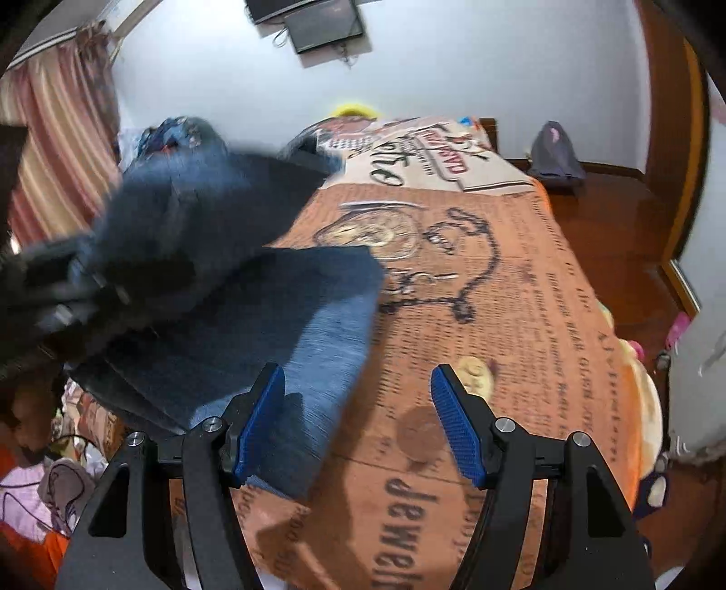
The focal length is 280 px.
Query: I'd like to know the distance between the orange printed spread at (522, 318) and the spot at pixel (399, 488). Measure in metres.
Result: About 0.178 meters.
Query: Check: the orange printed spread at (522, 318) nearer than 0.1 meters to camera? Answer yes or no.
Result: No.
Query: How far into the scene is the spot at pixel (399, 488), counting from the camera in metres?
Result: About 0.124 meters.
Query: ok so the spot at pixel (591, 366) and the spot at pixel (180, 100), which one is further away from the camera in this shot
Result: The spot at pixel (180, 100).
